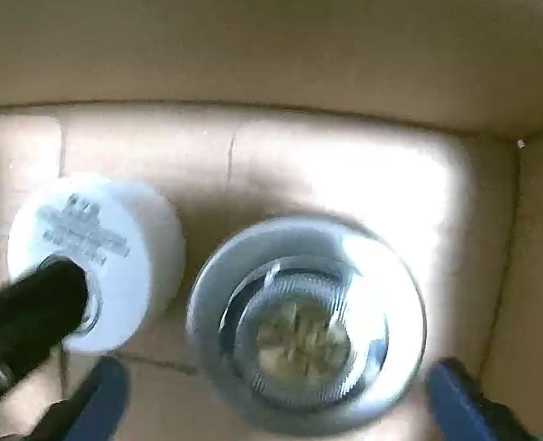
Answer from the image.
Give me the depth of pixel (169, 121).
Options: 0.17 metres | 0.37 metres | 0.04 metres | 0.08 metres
0.17 metres
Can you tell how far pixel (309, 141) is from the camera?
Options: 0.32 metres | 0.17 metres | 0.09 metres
0.17 metres
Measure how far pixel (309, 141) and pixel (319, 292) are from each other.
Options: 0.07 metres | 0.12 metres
0.07 metres
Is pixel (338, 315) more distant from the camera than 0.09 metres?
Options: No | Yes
Yes
